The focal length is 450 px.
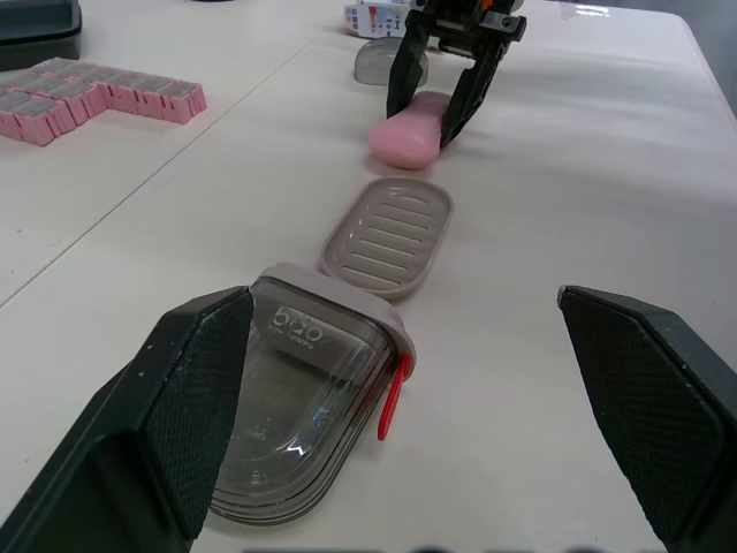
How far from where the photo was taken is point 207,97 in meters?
0.409

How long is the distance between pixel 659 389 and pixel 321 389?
120 millimetres

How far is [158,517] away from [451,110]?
0.310 metres

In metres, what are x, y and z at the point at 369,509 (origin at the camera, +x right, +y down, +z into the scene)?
(0.000, 0.086, 0.165)

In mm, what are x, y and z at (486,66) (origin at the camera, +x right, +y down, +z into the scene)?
(80, -143, 309)

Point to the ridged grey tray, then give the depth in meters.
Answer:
[389,229], 0.272 meters

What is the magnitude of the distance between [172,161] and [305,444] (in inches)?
10.09

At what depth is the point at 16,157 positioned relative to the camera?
0.338 m

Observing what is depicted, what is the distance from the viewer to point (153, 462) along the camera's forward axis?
59mm

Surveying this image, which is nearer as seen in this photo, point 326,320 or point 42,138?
point 326,320

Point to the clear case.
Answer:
(301,415)

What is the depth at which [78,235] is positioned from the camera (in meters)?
0.273

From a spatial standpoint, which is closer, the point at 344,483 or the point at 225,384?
the point at 225,384

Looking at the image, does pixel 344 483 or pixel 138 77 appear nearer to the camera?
pixel 344 483

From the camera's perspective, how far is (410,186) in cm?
30.4

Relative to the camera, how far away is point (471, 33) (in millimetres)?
308

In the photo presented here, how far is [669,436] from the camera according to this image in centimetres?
6.7

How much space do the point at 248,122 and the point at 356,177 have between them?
12.4 centimetres

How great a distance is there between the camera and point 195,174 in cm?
32.1
